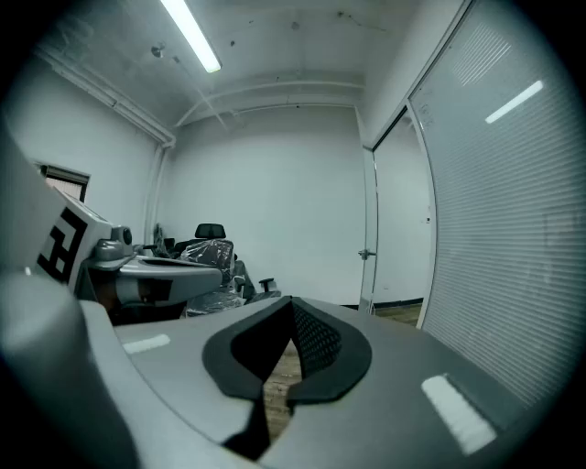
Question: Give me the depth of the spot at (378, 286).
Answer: 1.73m

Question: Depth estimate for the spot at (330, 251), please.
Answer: 1.72m

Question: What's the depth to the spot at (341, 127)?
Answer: 1.76m

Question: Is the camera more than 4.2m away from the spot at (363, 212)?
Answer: no

